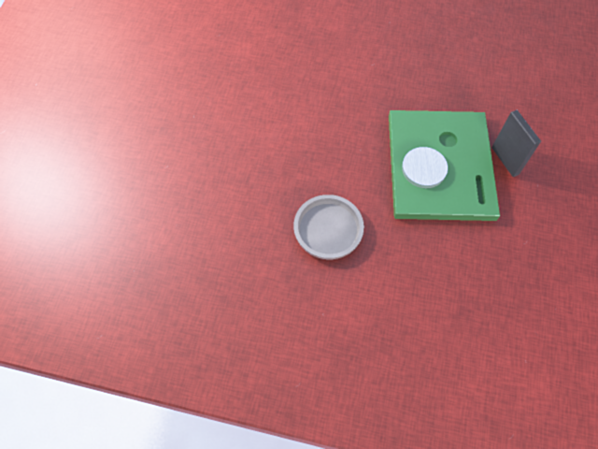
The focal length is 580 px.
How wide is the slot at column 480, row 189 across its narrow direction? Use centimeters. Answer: 0.7
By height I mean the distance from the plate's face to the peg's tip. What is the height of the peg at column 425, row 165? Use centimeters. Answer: 0.6
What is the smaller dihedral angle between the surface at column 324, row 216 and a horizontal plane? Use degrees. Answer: 0
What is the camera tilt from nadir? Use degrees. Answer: 26
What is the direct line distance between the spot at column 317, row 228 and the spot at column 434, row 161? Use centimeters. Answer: 13.5
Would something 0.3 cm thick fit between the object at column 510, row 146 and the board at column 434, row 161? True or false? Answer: true
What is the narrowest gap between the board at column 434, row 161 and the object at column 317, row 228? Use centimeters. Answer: 3.3
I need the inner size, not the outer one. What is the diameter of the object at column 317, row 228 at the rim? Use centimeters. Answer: 5.9
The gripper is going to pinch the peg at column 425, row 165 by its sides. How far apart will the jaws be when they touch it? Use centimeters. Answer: 4.4
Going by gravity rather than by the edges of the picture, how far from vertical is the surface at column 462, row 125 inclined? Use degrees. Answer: 90
